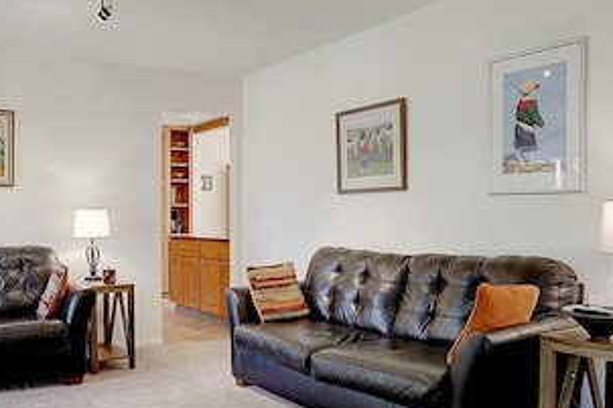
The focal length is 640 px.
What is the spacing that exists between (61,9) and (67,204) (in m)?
1.73

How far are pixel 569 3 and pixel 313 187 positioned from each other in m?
2.38

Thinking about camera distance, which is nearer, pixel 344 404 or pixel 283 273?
pixel 344 404

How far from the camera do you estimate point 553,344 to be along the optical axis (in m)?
2.80

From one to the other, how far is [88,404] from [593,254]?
295 cm

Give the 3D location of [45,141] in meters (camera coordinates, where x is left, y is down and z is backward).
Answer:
(2.13, -0.51, -5.01)

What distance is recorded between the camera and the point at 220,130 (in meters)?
8.05

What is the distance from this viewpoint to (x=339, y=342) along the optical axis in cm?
361

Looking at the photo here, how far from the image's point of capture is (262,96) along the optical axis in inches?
234

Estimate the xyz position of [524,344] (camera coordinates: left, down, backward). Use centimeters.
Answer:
(-95, 63, -293)

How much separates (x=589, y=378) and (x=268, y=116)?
3.65 metres

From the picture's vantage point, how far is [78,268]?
5.16 meters

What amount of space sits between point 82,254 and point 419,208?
9.09 feet

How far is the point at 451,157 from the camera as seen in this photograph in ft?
13.7

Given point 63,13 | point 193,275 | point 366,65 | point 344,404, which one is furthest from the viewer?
point 193,275

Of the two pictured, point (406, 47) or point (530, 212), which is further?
point (406, 47)

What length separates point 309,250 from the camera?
17.5 feet

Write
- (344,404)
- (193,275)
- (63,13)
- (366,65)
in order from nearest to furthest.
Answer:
(344,404) < (63,13) < (366,65) < (193,275)

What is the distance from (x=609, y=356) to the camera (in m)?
2.59

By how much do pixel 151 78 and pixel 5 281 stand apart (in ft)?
7.21

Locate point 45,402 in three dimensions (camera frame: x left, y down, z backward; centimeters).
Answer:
(162, 123, -373)

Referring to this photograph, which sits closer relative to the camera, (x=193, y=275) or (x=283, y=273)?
(x=283, y=273)

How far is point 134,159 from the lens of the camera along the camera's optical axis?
214 inches
